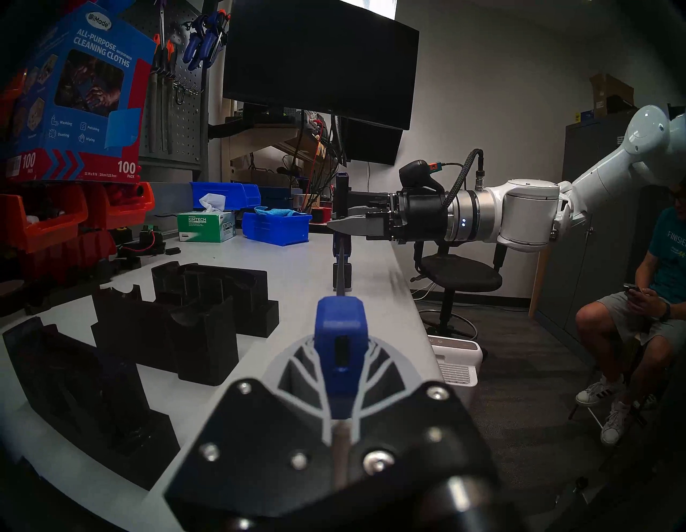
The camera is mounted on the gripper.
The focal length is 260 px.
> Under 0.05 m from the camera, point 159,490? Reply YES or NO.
NO
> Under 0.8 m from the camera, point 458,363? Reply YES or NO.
NO
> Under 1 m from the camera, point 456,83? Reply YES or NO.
NO
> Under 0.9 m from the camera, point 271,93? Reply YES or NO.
YES
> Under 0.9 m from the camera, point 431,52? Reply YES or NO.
NO
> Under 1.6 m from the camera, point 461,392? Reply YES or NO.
YES
